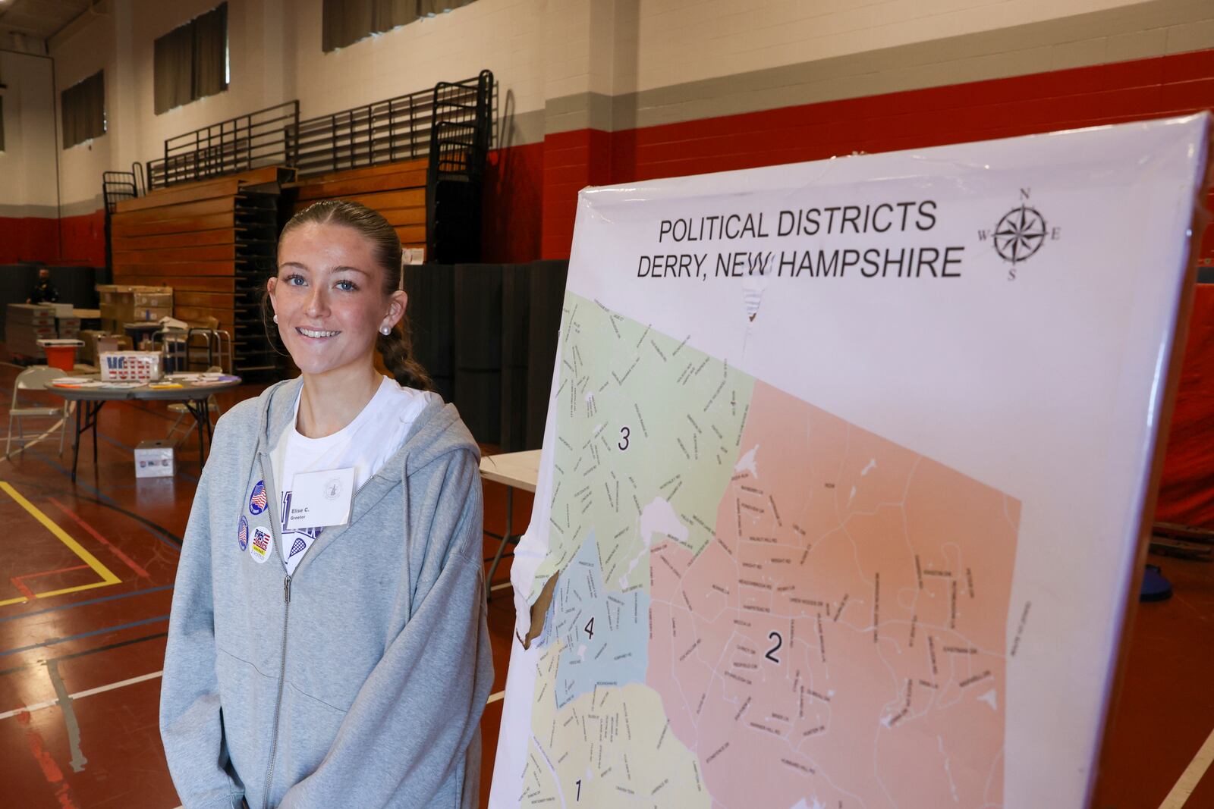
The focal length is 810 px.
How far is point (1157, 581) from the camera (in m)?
4.230
